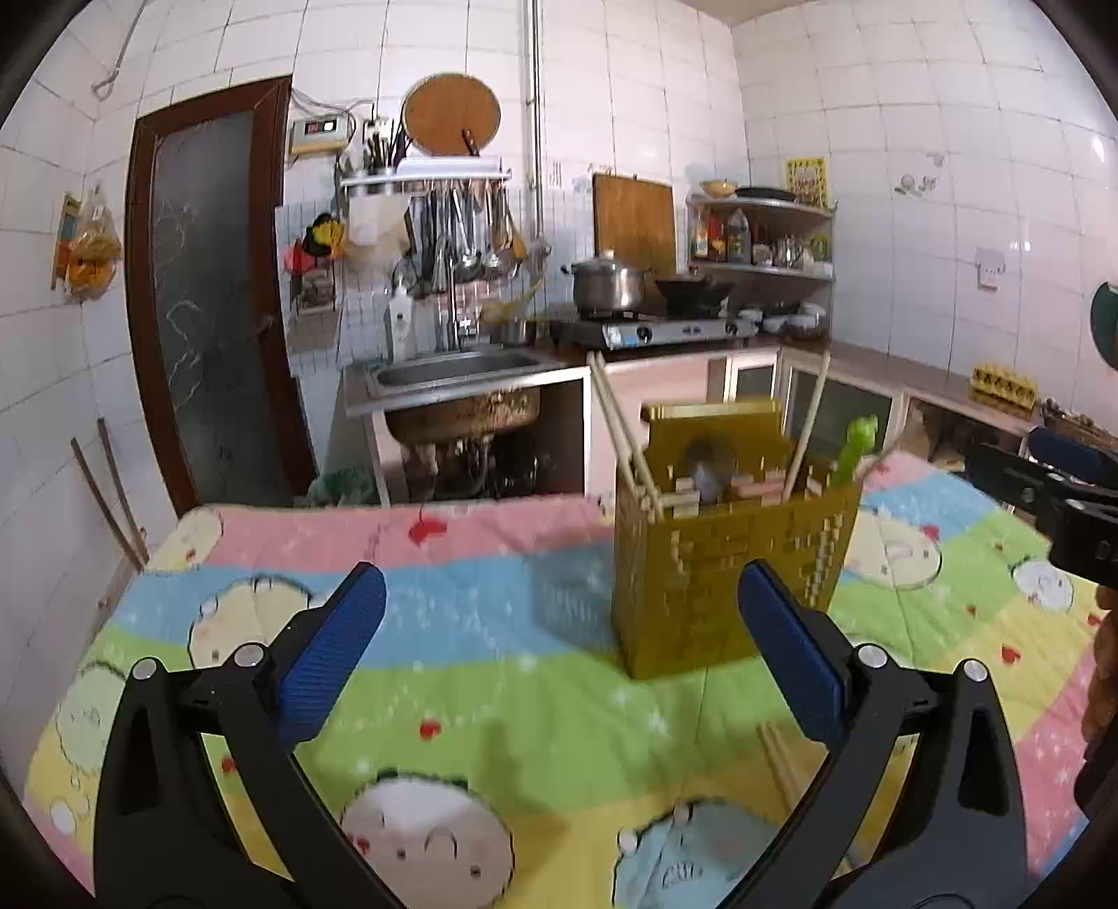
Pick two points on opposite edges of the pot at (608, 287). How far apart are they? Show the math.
Actual size ≈ 23.0 cm
Opposite edges: (572, 291), (642, 280)
Size in pixels = √((642 − 572)² + (291 − 280)²) = 71 px
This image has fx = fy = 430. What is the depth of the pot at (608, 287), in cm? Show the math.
Depth = focal length × actual size / size in pixels = 430 × 23.0 / 71 = 139.3 cm
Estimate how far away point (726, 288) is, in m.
1.463
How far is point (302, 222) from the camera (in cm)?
109.6
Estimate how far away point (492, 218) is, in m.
1.364
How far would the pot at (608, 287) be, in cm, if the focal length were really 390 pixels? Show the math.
Depth = focal length × actual size / size in pixels = 390 × 23.0 / 71 = 126.3 cm
